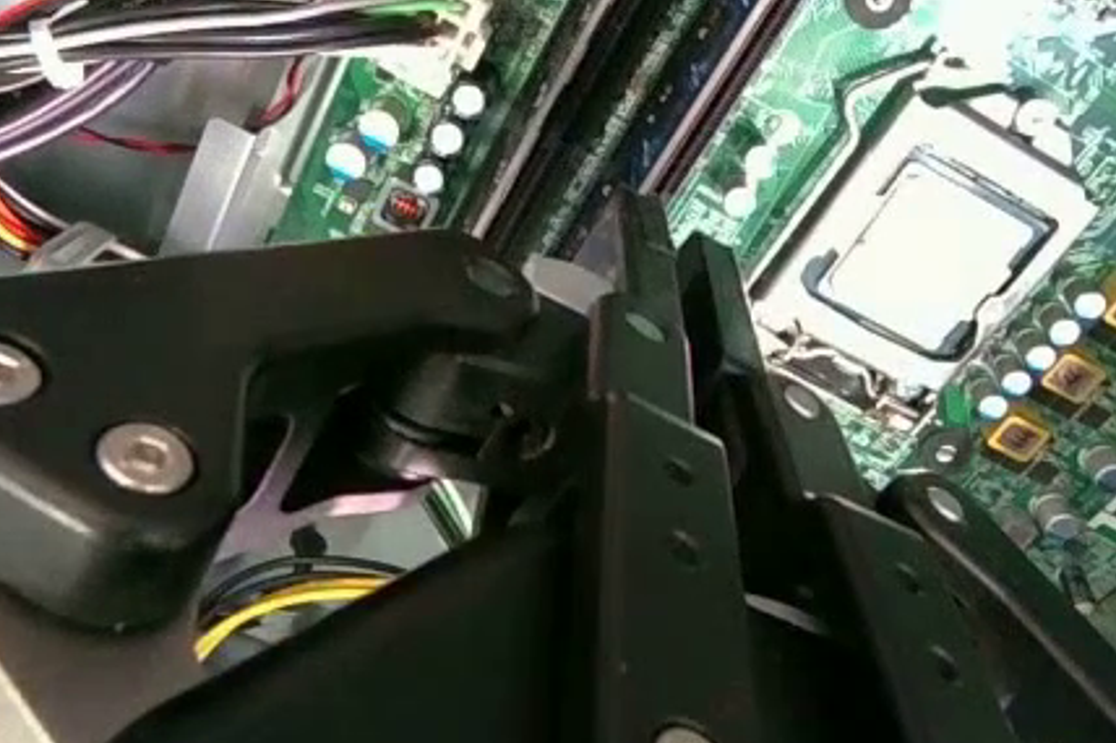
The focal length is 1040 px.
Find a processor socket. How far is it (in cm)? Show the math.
Pixel: (945, 215)
Edges: (863, 369), (1002, 95)
Size in pixels = √((1002 − 863)² + (369 − 95)²) = 307 px
Actual size ≈ 6.2 cm
Depth = focal length × actual size ÷ size in pixels = 1040 × 6.2 ÷ 307 = 21.0 cm
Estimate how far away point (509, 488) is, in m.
0.110
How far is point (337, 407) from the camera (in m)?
0.108
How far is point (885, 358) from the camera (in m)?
0.219
